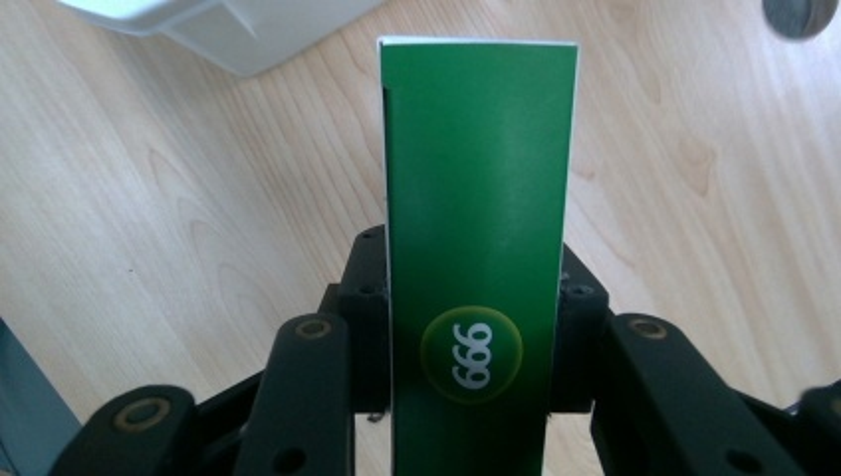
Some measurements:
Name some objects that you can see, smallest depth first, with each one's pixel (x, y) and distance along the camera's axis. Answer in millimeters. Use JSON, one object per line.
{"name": "round metal object", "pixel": [145, 413], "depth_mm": 72}
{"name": "round metal object", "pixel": [314, 328], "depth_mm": 94}
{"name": "round metal object", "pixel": [645, 328], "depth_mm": 95}

